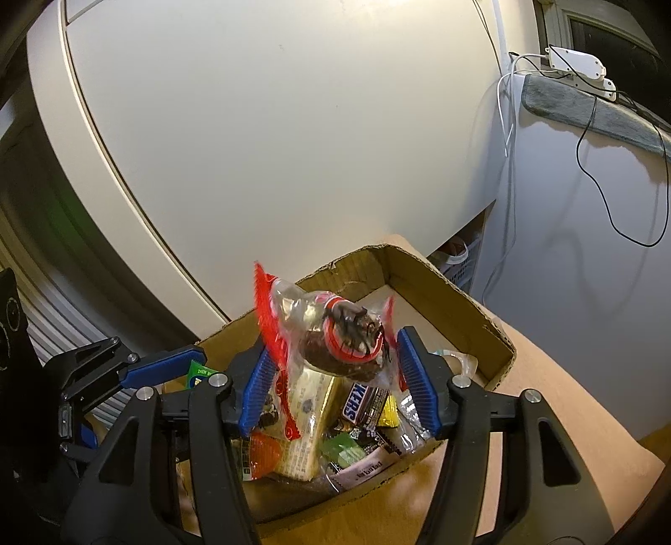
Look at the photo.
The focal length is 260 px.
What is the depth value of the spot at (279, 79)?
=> 0.18 m.
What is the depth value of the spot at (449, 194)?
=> 0.42 m.
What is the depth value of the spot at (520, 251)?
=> 0.56 m.
